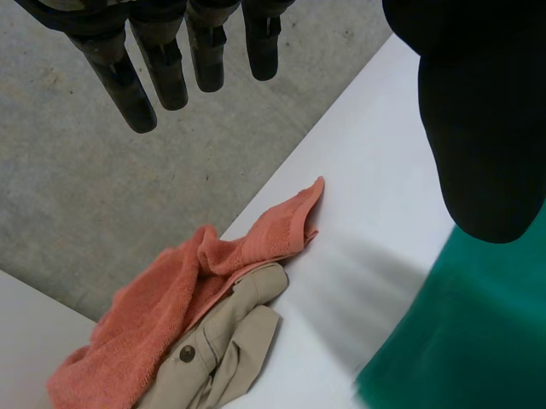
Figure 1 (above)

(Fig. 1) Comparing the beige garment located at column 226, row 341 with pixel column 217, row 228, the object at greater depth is pixel column 217, row 228.
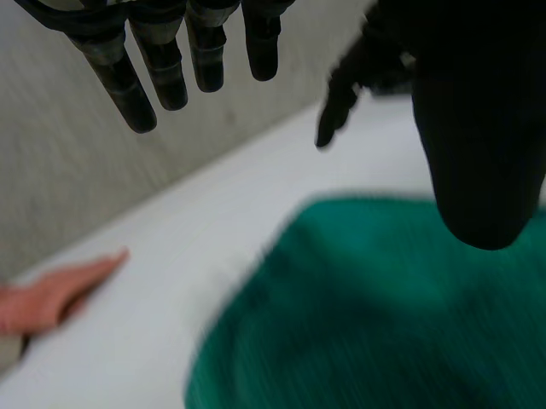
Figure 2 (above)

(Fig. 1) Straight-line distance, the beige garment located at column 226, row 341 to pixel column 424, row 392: 0.191 metres.
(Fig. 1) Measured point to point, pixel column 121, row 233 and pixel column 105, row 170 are 0.122 metres apart.
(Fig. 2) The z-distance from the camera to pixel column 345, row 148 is 0.483 metres.
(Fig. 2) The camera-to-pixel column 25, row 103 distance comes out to 0.571 metres.
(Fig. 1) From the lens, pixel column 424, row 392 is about 0.189 metres away.
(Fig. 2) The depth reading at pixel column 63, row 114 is 0.601 metres.
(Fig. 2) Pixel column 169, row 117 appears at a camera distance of 0.690 metres.
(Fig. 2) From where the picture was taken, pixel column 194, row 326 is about 0.277 metres away.
